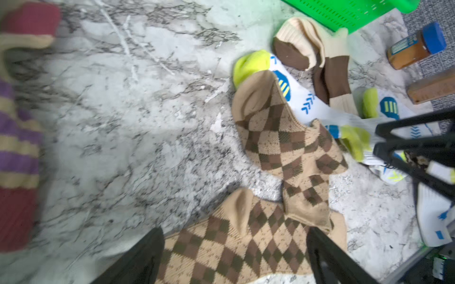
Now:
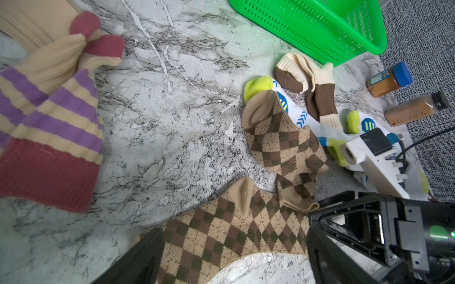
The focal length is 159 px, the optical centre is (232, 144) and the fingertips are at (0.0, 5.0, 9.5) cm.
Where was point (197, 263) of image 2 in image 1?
out of view
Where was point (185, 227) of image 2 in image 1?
[167, 253]
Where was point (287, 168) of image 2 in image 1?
[290, 171]
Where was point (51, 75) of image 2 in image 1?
out of view
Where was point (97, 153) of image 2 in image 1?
[25, 174]
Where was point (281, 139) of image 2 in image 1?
[282, 140]
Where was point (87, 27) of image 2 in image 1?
out of view
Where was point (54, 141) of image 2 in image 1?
out of view
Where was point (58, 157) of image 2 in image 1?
out of view
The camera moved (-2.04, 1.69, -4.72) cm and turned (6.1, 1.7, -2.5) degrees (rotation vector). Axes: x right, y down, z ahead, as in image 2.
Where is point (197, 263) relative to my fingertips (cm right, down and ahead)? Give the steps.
In image 1: out of view, so can't triangulate
Depth by eye ≈ 17.8 cm
Right of the camera ≈ -4.0 cm
Down from the camera ≈ 12.5 cm
Offset = (right, down, depth) - fingertips = (-4.0, 12.5, 17.8) - (0.0, 5.0, 9.5) = (-4.0, 7.5, 8.3) cm
Between the fingers? no
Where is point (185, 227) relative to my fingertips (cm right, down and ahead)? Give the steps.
In image 1: (167, 253)
Lens distortion: small
With the camera's turn undone = (167, 253) rotated by (-6.1, -1.7, 2.5) degrees = (150, 278)
Disparity in y = 278 - 227 = 51 px
Pixels from centre = 278 - 144 = 134 px
Depth = (focal length · move down - pixels from centre · move ahead) / disparity = (159 · 1.69 - 134 · (-4.72)) / 51 = (268.71 - (-632.48)) / 51 = 901.19 / 51 = 17.7 cm
Right of the camera ≈ -5.2 cm
Down from the camera ≈ 8.6 cm
Offset = (right, down, depth) - fingertips = (-5.2, 8.6, 17.7) - (0.0, 5.0, 9.5) = (-5.2, 3.6, 8.2) cm
Between the fingers? no
